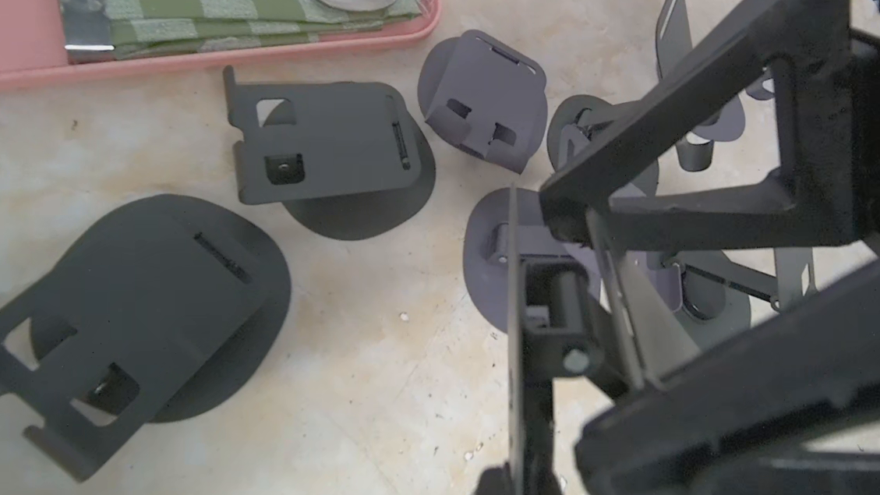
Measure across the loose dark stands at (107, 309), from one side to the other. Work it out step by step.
Physical span ≈ 7.1 cm
Opposite edges: (66, 251), (185, 419)
Span in the image = √((185 - 66)² + (419 - 251)²) = 206 px
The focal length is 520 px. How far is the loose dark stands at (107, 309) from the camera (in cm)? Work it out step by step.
Distance from the camera = focal length · physical span / span in the image = 520 · 7.1 / 206 = 17.9 cm
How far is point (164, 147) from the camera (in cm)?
22.9
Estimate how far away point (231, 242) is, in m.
0.213
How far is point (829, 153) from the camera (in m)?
0.113
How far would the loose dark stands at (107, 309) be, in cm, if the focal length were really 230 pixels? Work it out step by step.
Distance from the camera = focal length · physical span / span in the image = 230 · 7.1 / 206 = 7.9 cm
